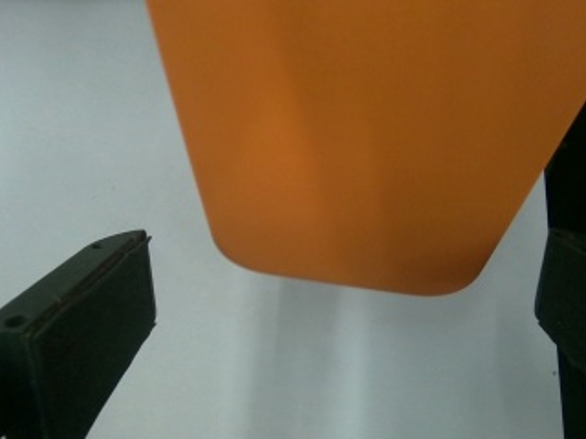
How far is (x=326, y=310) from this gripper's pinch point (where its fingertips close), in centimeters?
6.3

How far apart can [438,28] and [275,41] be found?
27mm

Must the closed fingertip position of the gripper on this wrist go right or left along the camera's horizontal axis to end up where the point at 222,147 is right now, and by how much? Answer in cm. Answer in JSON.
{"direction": "left", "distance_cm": 2.8}

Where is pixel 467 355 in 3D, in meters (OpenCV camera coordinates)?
(0.071, 0.055, 0.159)

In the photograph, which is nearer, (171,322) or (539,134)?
(539,134)

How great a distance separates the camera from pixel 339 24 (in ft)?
0.214

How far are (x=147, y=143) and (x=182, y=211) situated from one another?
0.040m

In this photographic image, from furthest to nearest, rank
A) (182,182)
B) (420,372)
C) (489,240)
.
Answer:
(182,182)
(420,372)
(489,240)

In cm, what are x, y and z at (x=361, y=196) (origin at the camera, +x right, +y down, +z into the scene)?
(1.6, -0.5, 9.5)

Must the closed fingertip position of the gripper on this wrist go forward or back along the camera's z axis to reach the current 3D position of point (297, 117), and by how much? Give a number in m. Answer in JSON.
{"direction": "back", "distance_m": 0.032}

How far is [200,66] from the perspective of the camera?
0.249ft

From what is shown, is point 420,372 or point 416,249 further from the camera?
point 420,372

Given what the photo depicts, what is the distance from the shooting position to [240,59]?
7.3 centimetres

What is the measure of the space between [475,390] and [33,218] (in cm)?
20.8

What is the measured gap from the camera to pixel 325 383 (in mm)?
160

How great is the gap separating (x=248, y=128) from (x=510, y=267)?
0.445 ft

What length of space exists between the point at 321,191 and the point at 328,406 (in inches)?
4.04

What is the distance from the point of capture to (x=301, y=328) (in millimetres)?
166

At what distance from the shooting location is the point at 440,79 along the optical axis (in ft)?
0.226

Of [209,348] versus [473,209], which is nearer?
[473,209]

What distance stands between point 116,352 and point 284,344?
103mm

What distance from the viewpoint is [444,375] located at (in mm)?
158

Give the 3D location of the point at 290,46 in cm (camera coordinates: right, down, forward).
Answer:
(0.0, -3.0, 7.0)

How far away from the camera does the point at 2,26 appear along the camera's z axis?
8.56 inches

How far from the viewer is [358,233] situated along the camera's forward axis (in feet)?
0.345

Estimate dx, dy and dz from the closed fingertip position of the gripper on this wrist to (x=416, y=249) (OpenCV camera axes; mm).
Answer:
(21, 1, -8)

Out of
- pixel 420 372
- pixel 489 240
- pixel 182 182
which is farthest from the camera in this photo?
pixel 182 182
